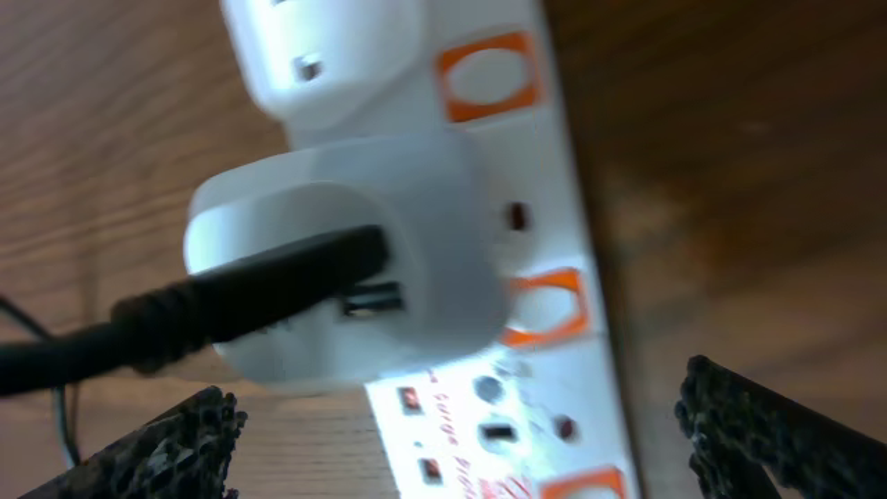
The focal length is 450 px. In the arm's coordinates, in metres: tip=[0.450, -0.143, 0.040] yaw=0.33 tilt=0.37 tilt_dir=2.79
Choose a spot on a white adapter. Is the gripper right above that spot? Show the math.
White adapter: pixel (402, 185)
Spot straight below the gripper: (466, 361)
Offset right in the picture ≈ -0.003 m
Offset up in the picture ≈ 0.047 m
Picture right, in the arm's axes = (cos(yaw), sin(yaw)) = (cos(0.33), sin(0.33)) = (0.946, 0.324)
Picture up, in the arm's axes = (-sin(yaw), cos(yaw)) = (-0.324, 0.946)
Move = offset right · picture right + offset up · picture up = -0.003 · (0.946, 0.324) + 0.047 · (-0.324, 0.946) = (-0.018, 0.043) m
New position = tip + move = (0.450, -0.143) + (-0.018, 0.043) = (0.432, -0.100) m
Length of the move = √((-0.018)² + 0.043²) = 0.047 m
Lined up (within 0.02 m)? 0.047 ≥ 0.02, so no
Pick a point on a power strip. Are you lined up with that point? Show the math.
Power strip: pixel (503, 422)
Spot straight below the gripper: (466, 361)
Offset right in the picture ≈ 0.010 m
Offset up in the picture ≈ -0.016 m
Picture right, in the arm's axes = (cos(yaw), sin(yaw)) = (cos(0.33), sin(0.33)) = (0.946, 0.324)
Picture up, in the arm's axes = (-sin(yaw), cos(yaw)) = (-0.324, 0.946)
Move = offset right · picture right + offset up · picture up = 0.010 · (0.946, 0.324) + (-0.016) · (-0.324, 0.946) = (0.015, -0.012) m
New position = tip + move = (0.450, -0.143) + (0.015, -0.012) = (0.465, -0.155) m
Length of the move = √(0.015² + (-0.012)²) = 0.019 m
Lined up (within 0.02 m)? 0.019 < 0.02, so yes
